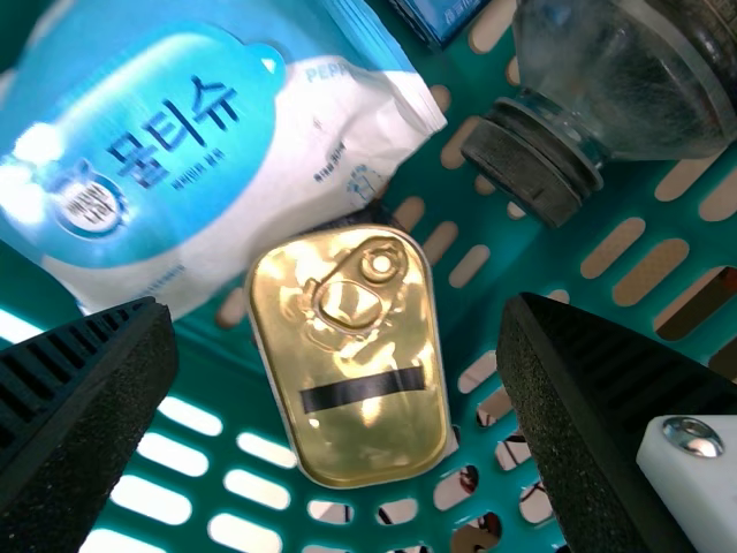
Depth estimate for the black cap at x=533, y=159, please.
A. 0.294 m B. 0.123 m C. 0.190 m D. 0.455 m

B.

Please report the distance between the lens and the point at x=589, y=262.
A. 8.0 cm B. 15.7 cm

B.

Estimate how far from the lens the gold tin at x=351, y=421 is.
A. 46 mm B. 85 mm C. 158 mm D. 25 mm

C.

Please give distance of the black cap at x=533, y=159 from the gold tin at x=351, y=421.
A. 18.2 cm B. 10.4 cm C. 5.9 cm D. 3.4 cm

B.

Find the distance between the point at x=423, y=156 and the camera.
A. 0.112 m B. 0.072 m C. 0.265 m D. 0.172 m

D.

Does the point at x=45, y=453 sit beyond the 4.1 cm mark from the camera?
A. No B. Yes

B.

